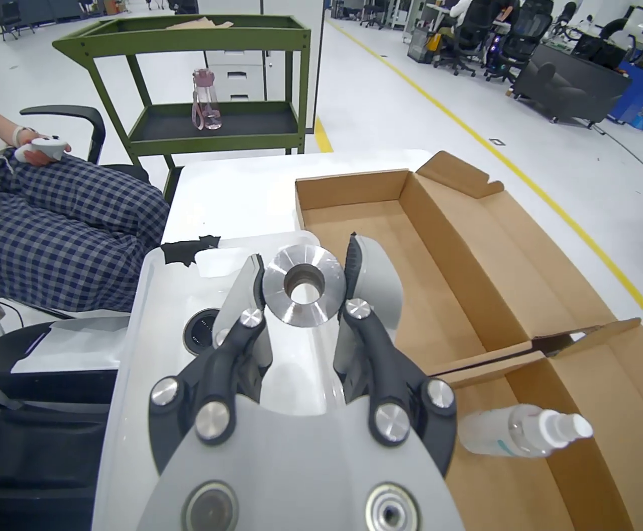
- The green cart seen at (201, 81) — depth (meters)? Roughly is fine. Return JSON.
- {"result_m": 0.91}
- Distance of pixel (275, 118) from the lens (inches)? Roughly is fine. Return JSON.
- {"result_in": 42}
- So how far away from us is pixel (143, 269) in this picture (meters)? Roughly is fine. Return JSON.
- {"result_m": 0.26}
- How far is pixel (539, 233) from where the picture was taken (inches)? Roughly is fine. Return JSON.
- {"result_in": 17}
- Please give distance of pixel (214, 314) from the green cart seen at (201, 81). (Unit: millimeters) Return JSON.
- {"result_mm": 1056}
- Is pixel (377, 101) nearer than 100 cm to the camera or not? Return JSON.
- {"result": false}
